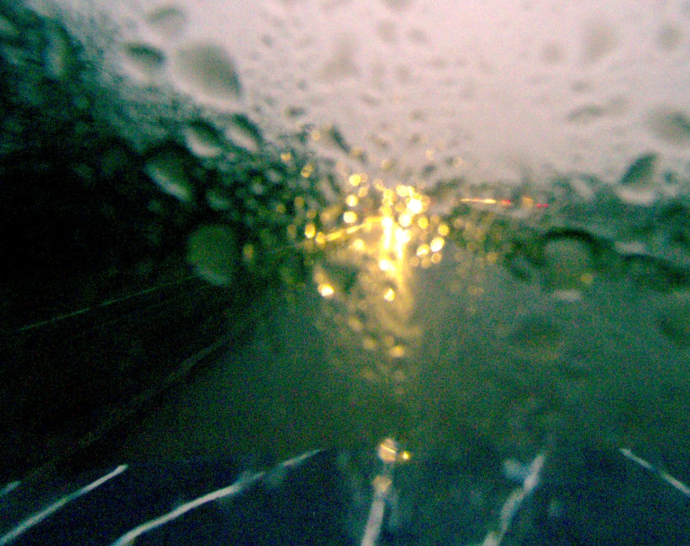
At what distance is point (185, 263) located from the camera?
17045 mm

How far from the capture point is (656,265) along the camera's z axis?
40.6 feet

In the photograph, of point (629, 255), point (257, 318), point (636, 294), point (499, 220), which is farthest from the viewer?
point (499, 220)

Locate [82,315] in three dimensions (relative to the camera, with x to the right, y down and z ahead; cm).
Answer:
(-481, 72, 914)

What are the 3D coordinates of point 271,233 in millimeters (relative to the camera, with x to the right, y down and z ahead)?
(-4680, -2647, 29971)

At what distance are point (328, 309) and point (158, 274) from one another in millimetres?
8161

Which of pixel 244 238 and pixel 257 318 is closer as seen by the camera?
pixel 257 318

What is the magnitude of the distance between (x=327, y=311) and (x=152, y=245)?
436 inches

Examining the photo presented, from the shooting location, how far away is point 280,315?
26.9 ft

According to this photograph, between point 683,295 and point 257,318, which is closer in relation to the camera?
point 257,318

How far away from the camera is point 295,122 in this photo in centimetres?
5807

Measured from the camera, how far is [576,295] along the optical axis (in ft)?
31.1

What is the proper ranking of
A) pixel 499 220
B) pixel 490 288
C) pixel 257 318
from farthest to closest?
pixel 499 220
pixel 490 288
pixel 257 318

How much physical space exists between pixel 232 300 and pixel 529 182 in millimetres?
72866

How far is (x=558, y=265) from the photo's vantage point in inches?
553

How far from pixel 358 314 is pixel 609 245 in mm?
10519

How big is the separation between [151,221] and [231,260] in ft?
10.5

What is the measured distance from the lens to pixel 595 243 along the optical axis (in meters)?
15.7

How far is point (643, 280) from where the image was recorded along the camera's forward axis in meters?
10.5

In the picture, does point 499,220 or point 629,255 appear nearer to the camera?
point 629,255

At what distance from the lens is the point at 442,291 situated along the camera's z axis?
1029 centimetres

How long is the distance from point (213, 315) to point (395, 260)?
17.1 ft

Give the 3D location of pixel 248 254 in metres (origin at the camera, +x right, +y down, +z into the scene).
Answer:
(-4.27, -0.89, 21.07)
